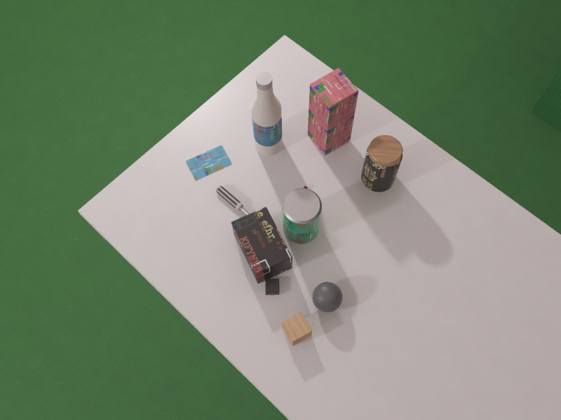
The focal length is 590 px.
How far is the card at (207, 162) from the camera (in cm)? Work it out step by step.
True size ≈ 8.2 cm
Opposite edges: (191, 170), (226, 154)
Size in pixels = √((226 - 191)² + (170 - 154)²) = 38 px
Distance from the camera = focal length × true size / size in pixels = 590 × 8.2 / 38 = 127.3 cm
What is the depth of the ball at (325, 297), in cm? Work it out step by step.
True size ≈ 5.5 cm
Opposite edges: (312, 297), (342, 297)
Size in pixels = 342 - 312 = 30 px
Distance from the camera = focal length × true size / size in pixels = 590 × 5.5 / 30 = 108.2 cm
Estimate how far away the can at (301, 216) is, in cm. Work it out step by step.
True size ≈ 7.0 cm
Opposite edges: (282, 216), (320, 216)
Size in pixels = 320 - 282 = 38 px
Distance from the camera = focal length × true size / size in pixels = 590 × 7.0 / 38 = 108.7 cm
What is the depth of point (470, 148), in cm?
207.6
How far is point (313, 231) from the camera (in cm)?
113.7
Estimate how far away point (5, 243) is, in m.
1.957
